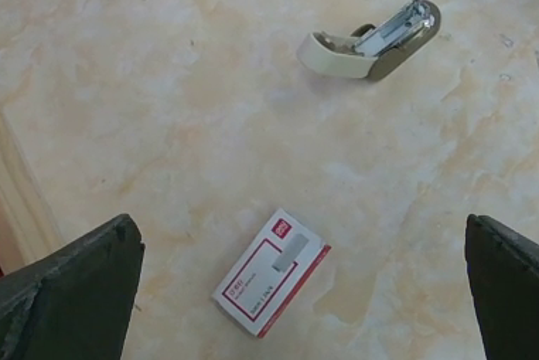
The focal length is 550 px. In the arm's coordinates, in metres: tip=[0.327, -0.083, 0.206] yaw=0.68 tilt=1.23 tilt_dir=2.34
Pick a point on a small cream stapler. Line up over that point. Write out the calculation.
Small cream stapler: pixel (369, 53)
Where the gripper would land: (389, 301)
Offset right in the picture ≈ -0.001 m
Offset up in the picture ≈ 0.147 m
Picture right, in the arm's axes = (cos(yaw), sin(yaw)) = (cos(0.68), sin(0.68)) = (0.778, 0.629)
Picture up, in the arm's axes = (-sin(yaw), cos(yaw)) = (-0.629, 0.778)
Move = offset right × picture right + offset up × picture up = -0.001 × (0.778, 0.629) + 0.147 × (-0.629, 0.778) = (-0.093, 0.114) m
Target = tip + move = (0.327, -0.083) + (-0.093, 0.114) = (0.234, 0.031) m
Distance to move = √((-0.093)² + 0.114²) = 0.147 m
Lined up to begin with (within 0.02 m)? 0.147 ≥ 0.02, so no
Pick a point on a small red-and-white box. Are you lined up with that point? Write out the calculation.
Small red-and-white box: pixel (285, 254)
Where the gripper would land: (389, 301)
Offset right in the picture ≈ -0.058 m
Offset up in the picture ≈ 0.027 m
Picture right, in the arm's axes = (cos(yaw), sin(yaw)) = (cos(0.68), sin(0.68)) = (0.778, 0.629)
Picture up, in the arm's axes = (-sin(yaw), cos(yaw)) = (-0.629, 0.778)
Move = offset right × picture right + offset up × picture up = -0.058 × (0.778, 0.629) + 0.027 × (-0.629, 0.778) = (-0.062, -0.015) m
Target = tip + move = (0.327, -0.083) + (-0.062, -0.015) = (0.265, -0.098) m
Distance to move = √((-0.062)² + (-0.015)²) = 0.064 m
Lined up (within 0.02 m)? 0.064 ≥ 0.02, so no
